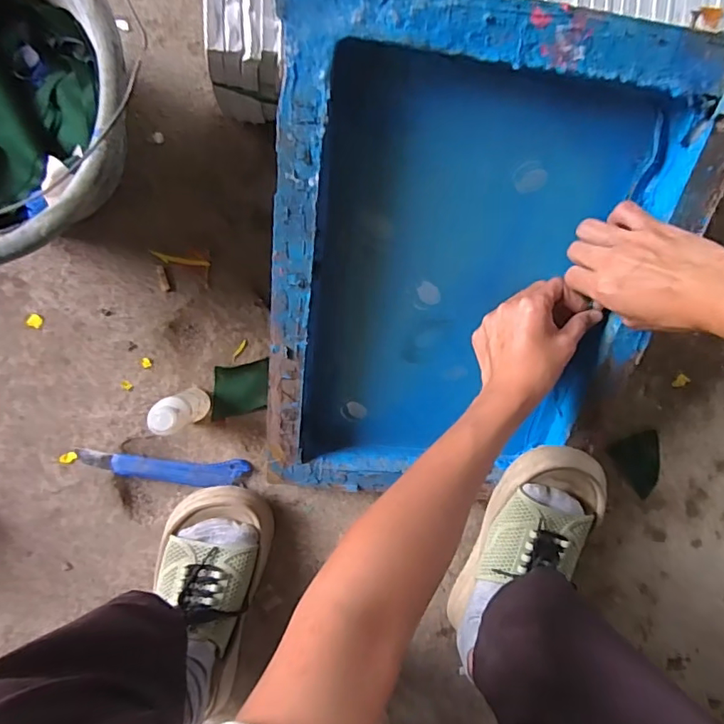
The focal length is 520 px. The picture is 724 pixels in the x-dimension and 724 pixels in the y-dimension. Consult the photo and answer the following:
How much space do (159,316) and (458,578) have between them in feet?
1.366

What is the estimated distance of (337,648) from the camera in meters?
0.225

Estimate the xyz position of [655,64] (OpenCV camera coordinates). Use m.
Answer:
(0.179, -0.179, 0.324)

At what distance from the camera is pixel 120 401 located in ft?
1.735

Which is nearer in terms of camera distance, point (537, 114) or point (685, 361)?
point (537, 114)

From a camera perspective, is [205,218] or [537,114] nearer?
[537,114]

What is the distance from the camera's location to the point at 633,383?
21.55 inches

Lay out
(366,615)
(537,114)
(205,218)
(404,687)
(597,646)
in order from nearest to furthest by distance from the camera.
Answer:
(366,615), (597,646), (537,114), (205,218), (404,687)

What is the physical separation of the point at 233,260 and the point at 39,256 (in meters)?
0.182

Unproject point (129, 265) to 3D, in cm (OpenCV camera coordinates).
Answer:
(-22.4, -9.2, 51.9)

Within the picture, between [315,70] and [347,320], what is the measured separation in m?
0.185

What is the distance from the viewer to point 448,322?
1.516ft

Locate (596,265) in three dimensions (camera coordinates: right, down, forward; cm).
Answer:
(17.1, -6.9, 38.0)

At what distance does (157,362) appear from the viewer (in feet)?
1.727

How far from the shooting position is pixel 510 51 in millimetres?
322

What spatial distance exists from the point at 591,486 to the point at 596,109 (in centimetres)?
31.8

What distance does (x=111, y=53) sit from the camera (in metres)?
0.359

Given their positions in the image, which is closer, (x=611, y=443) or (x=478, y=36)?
(x=478, y=36)

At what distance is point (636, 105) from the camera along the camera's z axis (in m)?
0.362

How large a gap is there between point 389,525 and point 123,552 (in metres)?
0.390

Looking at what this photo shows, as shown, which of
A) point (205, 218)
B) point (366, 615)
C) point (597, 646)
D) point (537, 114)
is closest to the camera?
point (366, 615)

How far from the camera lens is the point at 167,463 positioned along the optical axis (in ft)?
1.727

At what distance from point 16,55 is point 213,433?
34.6 cm
